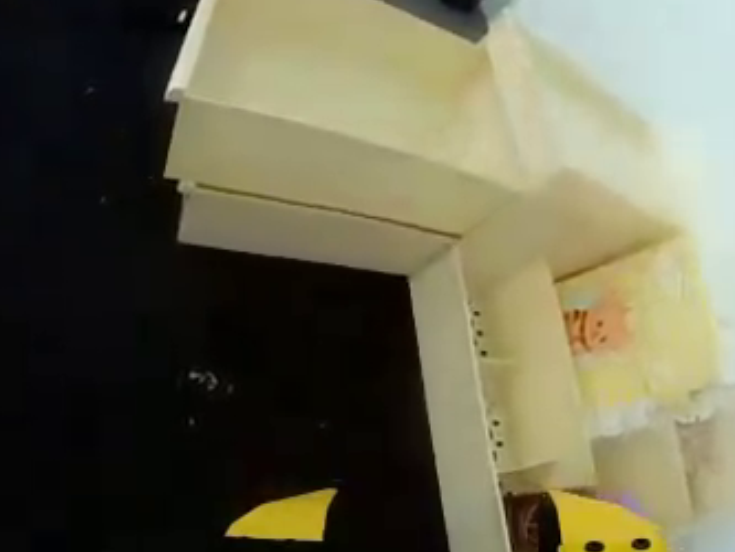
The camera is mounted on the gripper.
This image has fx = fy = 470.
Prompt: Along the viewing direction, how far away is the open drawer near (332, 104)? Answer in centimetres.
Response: 26.0 cm

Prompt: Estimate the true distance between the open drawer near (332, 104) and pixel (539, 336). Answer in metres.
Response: 0.200 m

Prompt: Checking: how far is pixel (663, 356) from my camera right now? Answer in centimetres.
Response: 25.8 cm

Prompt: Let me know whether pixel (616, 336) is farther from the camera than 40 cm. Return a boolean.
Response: false

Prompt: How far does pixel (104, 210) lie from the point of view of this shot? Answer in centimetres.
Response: 23.4 cm

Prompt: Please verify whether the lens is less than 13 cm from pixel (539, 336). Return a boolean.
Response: false

